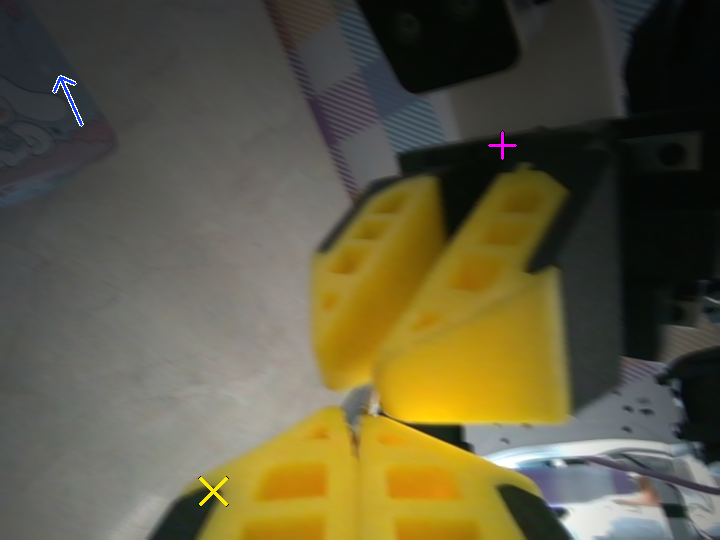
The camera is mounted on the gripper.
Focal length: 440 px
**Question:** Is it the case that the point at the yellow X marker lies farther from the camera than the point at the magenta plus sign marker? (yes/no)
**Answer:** no

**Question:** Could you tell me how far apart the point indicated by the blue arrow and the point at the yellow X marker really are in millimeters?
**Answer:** about 316 mm

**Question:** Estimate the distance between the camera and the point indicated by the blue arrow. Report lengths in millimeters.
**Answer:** about 280 mm

